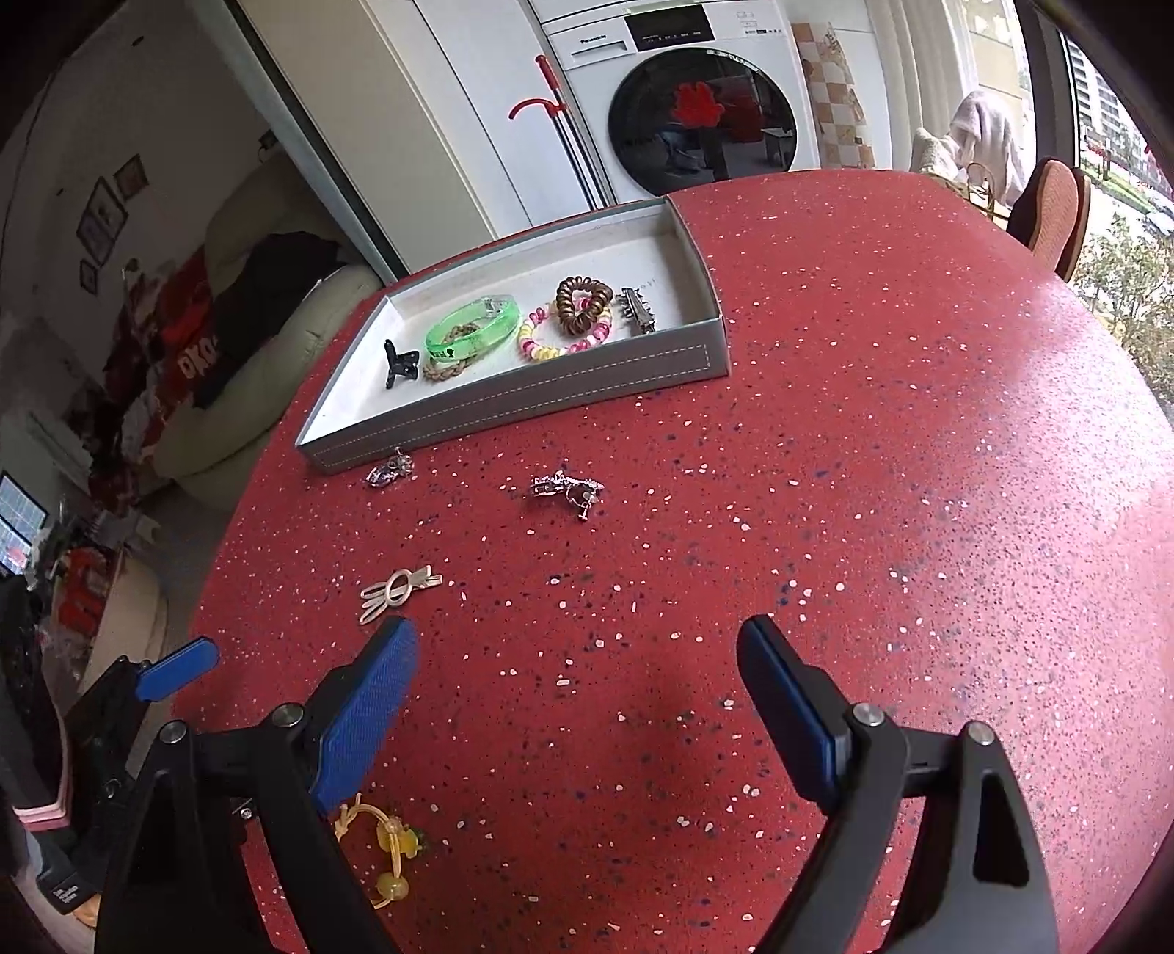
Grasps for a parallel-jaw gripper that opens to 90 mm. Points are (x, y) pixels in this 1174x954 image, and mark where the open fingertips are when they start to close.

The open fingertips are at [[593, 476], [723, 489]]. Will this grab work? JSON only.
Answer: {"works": false, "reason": "slips"}

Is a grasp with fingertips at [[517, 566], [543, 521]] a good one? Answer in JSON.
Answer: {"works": false, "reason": "misses"}

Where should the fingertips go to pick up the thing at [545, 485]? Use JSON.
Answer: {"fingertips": [[550, 527], [593, 462]]}

